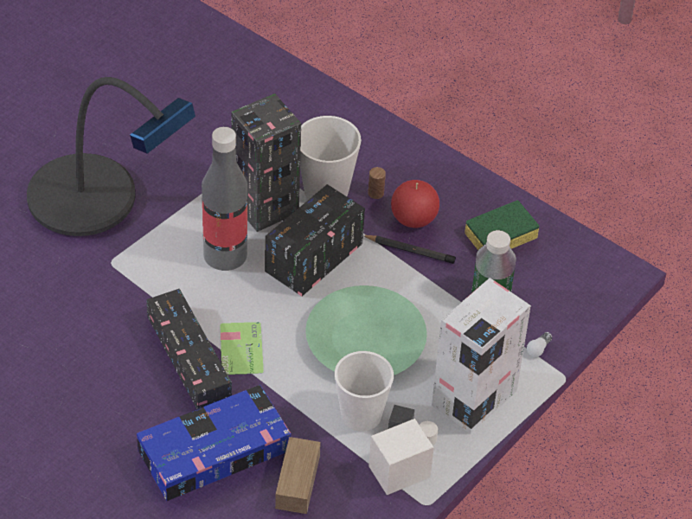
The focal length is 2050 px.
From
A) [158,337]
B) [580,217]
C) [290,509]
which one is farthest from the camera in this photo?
[580,217]

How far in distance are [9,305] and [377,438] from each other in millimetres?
552

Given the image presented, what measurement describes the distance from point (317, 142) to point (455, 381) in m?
0.467

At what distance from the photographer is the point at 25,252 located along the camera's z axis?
2797mm

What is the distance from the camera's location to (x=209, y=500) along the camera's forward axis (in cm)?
254.0

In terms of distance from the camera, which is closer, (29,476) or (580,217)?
(29,476)

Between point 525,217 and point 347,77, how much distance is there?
50.10 inches

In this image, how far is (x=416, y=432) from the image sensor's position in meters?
2.540

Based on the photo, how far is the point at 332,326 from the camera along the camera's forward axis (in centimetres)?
272.3

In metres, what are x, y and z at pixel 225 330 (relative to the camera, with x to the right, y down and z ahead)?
(-0.160, 0.094, 2.717)

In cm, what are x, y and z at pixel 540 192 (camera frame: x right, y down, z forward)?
(36.5, -12.6, 386.3)

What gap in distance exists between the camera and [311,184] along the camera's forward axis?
9.322 feet

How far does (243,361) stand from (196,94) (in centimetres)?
50.3

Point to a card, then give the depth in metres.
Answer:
(241, 348), 2.699 metres

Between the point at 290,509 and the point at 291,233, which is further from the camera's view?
the point at 291,233

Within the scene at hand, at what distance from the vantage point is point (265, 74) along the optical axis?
3.043 m

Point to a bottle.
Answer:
(224, 206)

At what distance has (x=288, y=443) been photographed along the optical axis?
2563 mm

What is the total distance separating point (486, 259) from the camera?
2.687m
